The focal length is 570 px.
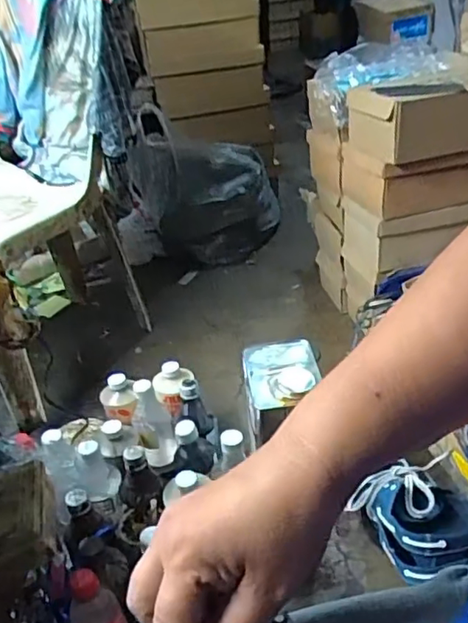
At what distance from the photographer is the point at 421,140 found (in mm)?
987

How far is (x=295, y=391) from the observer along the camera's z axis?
0.799 metres

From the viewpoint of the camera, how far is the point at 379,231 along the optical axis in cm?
108.1

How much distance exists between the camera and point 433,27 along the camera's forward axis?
202.0 cm

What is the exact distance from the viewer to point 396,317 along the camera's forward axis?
321 mm

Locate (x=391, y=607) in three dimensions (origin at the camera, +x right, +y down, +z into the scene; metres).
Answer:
(0.089, 0.166, 0.310)

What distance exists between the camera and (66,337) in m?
1.312

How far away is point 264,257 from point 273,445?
136.6 centimetres

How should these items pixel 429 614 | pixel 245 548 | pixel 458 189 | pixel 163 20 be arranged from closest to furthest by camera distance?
pixel 245 548 → pixel 429 614 → pixel 458 189 → pixel 163 20

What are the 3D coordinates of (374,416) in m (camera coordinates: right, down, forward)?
(0.070, 0.052, 0.283)

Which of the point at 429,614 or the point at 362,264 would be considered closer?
the point at 429,614

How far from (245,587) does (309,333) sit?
108.0cm

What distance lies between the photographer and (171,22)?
1.638 metres

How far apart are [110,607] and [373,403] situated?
0.527 meters

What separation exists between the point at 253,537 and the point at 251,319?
1.141 meters

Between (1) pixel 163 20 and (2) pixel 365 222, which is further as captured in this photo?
(1) pixel 163 20

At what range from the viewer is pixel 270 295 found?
1.503m

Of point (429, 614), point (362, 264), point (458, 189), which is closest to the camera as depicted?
point (429, 614)

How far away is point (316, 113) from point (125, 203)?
0.422m

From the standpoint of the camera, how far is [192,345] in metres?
1.319

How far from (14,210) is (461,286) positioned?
1006 millimetres

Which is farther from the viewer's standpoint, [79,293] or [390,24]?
[390,24]

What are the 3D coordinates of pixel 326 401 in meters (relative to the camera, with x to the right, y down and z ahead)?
(0.047, 0.046, 0.288)
